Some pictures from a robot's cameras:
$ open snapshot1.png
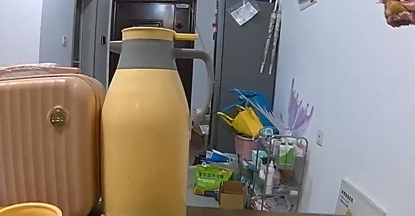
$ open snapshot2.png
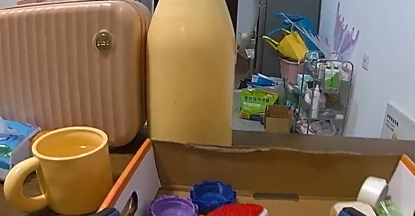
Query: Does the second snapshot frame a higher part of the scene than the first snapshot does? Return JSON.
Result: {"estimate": "no"}
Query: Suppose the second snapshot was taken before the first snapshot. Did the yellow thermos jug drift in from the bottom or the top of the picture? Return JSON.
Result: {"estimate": "the top"}
